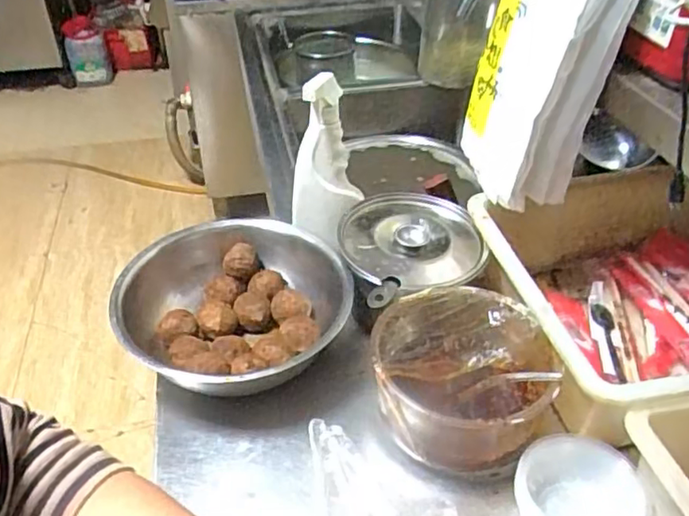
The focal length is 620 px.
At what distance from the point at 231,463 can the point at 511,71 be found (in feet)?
1.65

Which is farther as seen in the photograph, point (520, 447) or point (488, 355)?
point (488, 355)

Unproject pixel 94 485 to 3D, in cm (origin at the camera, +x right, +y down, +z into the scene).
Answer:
(-12.2, 11.1, 29.7)

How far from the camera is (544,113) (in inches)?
24.78

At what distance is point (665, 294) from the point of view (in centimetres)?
76.7

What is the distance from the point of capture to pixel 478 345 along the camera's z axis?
0.65m

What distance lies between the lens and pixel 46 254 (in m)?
2.15

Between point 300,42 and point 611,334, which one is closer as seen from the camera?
point 611,334

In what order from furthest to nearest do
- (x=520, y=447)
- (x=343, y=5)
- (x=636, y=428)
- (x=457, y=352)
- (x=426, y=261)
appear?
(x=343, y=5)
(x=426, y=261)
(x=457, y=352)
(x=520, y=447)
(x=636, y=428)

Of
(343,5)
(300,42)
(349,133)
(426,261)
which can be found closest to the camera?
(426,261)

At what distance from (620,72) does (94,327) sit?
66.78 inches

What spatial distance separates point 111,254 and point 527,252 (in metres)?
1.87

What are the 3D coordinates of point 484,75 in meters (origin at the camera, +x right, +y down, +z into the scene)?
(0.154, -0.200, 0.694)

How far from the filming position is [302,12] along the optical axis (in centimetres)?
185.8

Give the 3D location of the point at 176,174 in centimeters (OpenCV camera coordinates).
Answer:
(-69.5, -34.5, 254.6)

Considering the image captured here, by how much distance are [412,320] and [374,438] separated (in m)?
0.12

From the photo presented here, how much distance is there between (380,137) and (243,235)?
27.70 inches

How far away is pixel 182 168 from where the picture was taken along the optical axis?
2550 mm

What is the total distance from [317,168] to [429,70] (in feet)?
2.44

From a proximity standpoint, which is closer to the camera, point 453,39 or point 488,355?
point 488,355

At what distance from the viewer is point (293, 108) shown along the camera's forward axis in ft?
4.27

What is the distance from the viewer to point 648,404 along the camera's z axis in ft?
1.74

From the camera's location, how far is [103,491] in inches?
11.59
